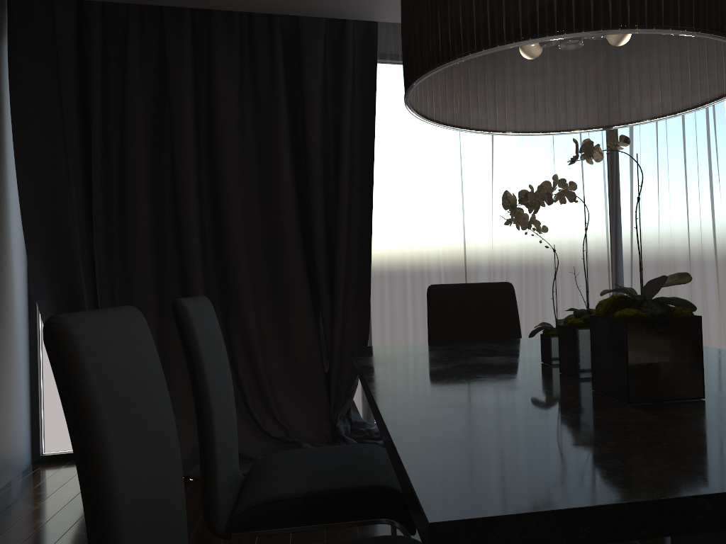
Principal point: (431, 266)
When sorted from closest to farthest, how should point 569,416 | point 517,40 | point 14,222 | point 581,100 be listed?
1. point 569,416
2. point 517,40
3. point 581,100
4. point 14,222

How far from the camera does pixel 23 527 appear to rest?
2620 millimetres

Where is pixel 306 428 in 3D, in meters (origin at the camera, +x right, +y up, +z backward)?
(-0.75, -0.98, -3.74)

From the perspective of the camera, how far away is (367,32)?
3.92 metres

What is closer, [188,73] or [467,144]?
[188,73]

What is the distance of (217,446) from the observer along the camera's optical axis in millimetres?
1497

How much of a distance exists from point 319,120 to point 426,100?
2.43 m

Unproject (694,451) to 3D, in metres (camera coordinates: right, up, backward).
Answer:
(0.34, -0.24, -0.81)

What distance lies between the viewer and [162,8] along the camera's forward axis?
11.9ft

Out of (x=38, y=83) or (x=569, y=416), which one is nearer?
(x=569, y=416)

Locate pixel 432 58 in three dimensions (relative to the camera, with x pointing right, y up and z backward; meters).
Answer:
(0.00, 0.42, -1.26)

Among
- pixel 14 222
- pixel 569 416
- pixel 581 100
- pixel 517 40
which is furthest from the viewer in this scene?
pixel 14 222

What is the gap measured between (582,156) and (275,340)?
2960 millimetres

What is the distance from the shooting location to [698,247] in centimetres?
473

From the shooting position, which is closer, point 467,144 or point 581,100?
point 581,100

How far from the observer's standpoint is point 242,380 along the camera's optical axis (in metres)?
3.62

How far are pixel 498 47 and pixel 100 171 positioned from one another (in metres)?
3.02

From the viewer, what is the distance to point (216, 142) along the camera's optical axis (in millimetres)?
3622

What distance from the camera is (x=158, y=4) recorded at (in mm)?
3335

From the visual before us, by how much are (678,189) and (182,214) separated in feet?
11.4

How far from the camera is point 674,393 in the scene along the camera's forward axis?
1.11m

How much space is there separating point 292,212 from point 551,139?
1886 millimetres

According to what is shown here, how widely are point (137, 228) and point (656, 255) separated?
348cm
